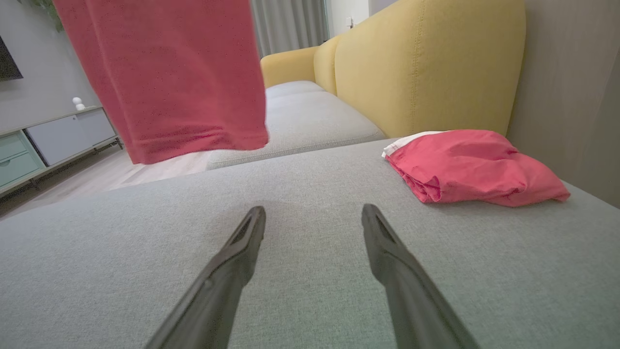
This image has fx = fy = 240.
Q1. Does the spot at (x=279, y=29) lie beyond 4 meters of the camera? Write 1 for yes and 0 for no.
A1. 0

Q2. What's the distance from my viewpoint to the spot at (x=185, y=262)? Tell me briefly.
A2. About 0.244 meters from the camera.

Q3. Say whether the spot at (x=366, y=90) is located less than 0.4 meters from the camera that shot this. Write 1 for yes and 0 for no.
A3. 0

Q4. Determine whether the spot at (x=266, y=296) is located at a distance greater than 0.1 meters from the camera. Write 1 for yes and 0 for no.
A4. 1

Q5. Camera distance of the spot at (x=468, y=167)? Answer in a sentence.
A5. I'd estimate 0.281 meters.

Q6. what is distance of the spot at (x=229, y=263) to the camera
Tell me briefly.
A6. 0.077 meters or so.

Q7. Please report the distance between the lens and the spot at (x=60, y=164). Answer in a sentence.
A7. I'd estimate 1.900 meters.

